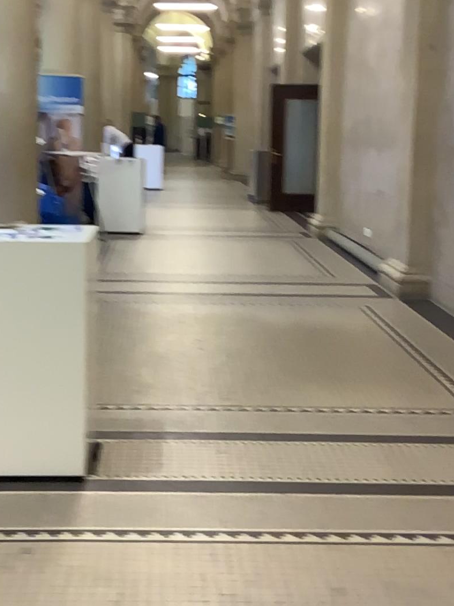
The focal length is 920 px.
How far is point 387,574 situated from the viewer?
312 centimetres

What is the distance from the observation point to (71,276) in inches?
145

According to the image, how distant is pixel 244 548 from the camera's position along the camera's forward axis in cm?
328

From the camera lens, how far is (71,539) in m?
3.28

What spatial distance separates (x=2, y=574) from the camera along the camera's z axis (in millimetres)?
3017

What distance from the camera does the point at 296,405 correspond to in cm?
484

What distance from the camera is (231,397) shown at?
492 cm

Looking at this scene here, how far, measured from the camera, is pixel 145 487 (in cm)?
378

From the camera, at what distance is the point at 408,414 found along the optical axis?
15.6 feet
